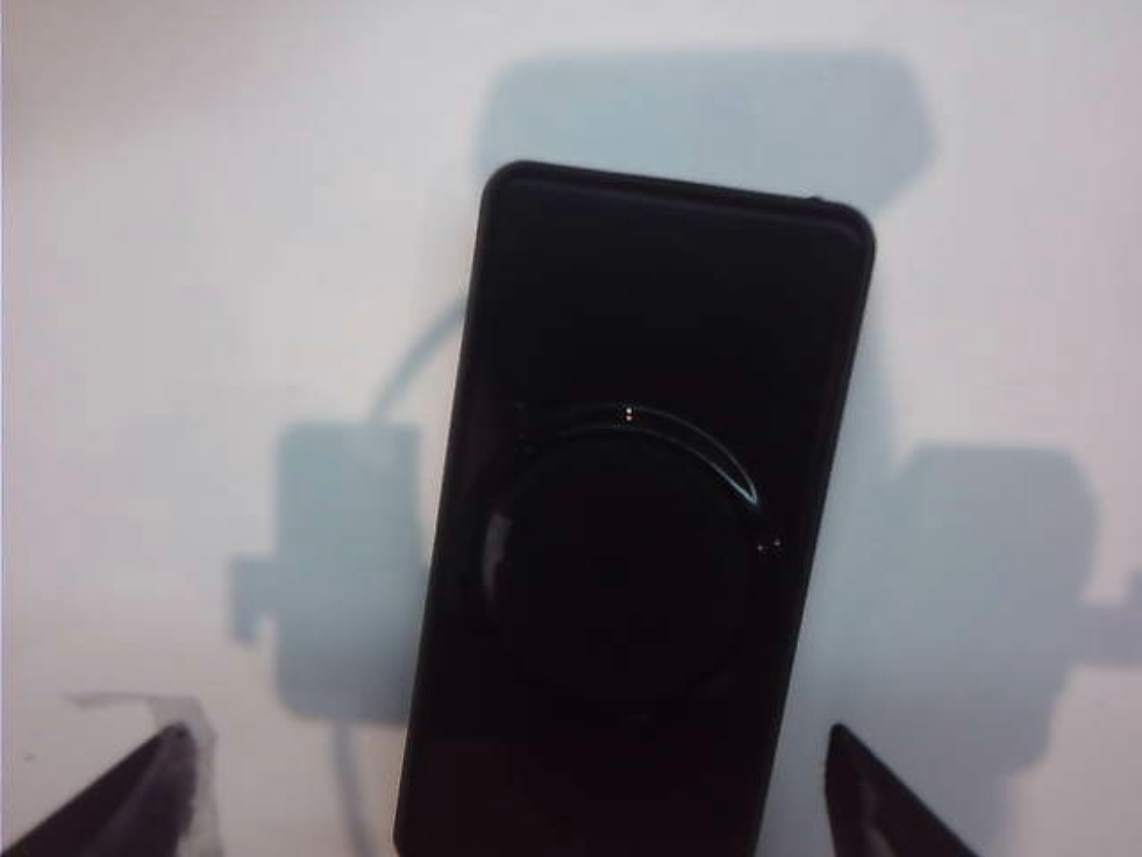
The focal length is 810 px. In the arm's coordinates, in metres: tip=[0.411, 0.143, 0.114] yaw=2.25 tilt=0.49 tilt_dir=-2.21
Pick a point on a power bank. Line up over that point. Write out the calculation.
Power bank: pixel (643, 500)
Spot straight below the gripper: (576, 604)
Offset right in the image ~ 0.012 m
Offset up in the image ~ 0.020 m
Image right, in the arm's axes = (cos(yaw), sin(yaw)) = (cos(2.25), sin(2.25)) = (-0.628, 0.778)
Image up, in the arm's axes = (-sin(yaw), cos(yaw)) = (-0.778, -0.628)
Move = offset right * image right + offset up * image up = 0.012 * (-0.628, 0.778) + 0.020 * (-0.778, -0.628) = (-0.023, -0.003) m
New position = tip + move = (0.411, 0.143) + (-0.023, -0.003) = (0.388, 0.140) m
Distance to move = sqrt((-0.023)**2 + (-0.003)**2) = 0.023 m
Lined up to begin with (within 0.02 m)? 0.023 >= 0.02, so no
